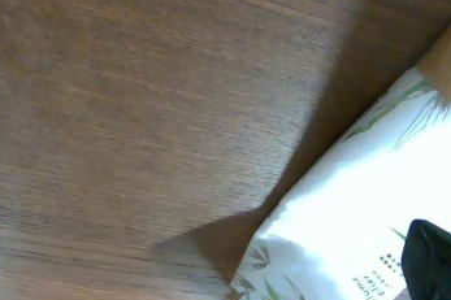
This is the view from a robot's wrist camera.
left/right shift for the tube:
8.8 cm right.
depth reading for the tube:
14.6 cm.
